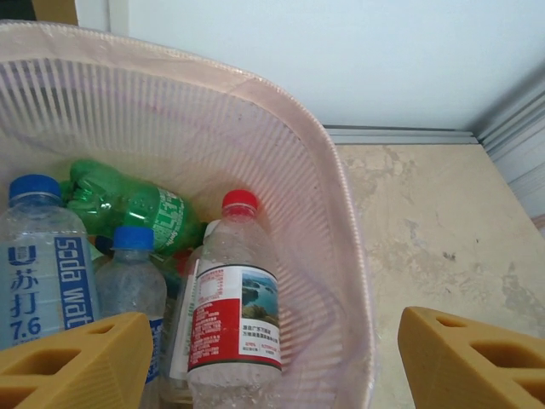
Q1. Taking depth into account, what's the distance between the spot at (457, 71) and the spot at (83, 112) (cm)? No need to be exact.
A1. 77 centimetres

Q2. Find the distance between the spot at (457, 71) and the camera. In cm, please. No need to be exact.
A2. 73 centimetres

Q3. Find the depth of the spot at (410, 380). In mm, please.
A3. 89 millimetres

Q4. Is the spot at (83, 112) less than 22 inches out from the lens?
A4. Yes

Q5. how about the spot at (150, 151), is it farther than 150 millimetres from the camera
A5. Yes

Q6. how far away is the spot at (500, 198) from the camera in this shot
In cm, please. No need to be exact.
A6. 79 centimetres

